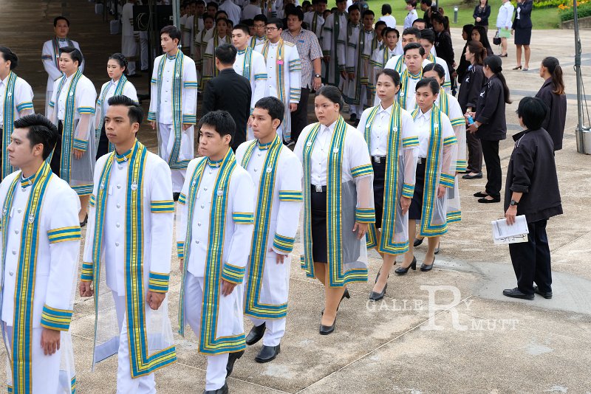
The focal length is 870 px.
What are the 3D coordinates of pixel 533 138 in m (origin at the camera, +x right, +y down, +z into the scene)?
(1.74, -0.43, 6.36)

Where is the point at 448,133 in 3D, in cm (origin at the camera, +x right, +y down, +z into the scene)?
(123, -51, 704)

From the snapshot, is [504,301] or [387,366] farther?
[504,301]

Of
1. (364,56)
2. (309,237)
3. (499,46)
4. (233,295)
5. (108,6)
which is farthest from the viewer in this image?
(108,6)

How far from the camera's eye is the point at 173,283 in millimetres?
6844

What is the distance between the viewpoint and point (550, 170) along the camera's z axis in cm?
642

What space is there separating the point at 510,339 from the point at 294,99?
18.8 ft

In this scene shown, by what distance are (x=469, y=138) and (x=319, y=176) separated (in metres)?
5.08

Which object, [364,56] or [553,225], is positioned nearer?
[553,225]

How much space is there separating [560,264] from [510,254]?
0.52 m

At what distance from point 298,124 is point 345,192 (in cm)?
636

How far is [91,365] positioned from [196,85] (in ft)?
14.9

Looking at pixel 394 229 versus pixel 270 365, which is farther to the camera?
pixel 394 229

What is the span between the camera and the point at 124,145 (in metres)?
4.59

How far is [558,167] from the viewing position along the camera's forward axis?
36.2 feet

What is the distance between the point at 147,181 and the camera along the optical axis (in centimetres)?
456

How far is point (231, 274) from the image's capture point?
4.77 meters

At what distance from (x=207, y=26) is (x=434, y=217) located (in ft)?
29.5

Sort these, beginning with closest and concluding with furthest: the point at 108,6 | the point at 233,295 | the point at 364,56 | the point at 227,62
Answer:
the point at 233,295
the point at 227,62
the point at 364,56
the point at 108,6

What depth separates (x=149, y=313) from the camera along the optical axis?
4.66 m

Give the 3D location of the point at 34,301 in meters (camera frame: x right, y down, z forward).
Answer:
(-1.25, 0.50, 4.17)

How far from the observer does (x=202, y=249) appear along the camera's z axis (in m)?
4.87

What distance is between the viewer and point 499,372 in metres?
5.29
